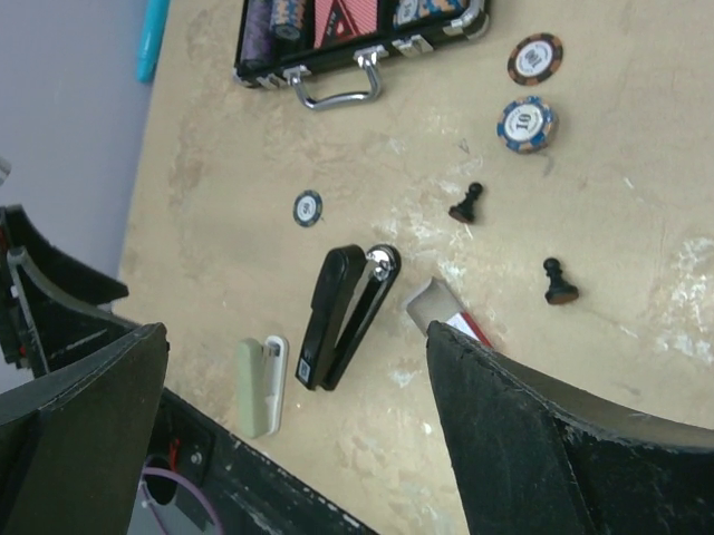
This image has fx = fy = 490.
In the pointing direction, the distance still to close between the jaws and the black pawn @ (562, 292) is five inches.
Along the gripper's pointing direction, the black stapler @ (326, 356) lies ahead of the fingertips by seven inches.
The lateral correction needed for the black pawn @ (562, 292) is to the right.
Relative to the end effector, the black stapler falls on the right.
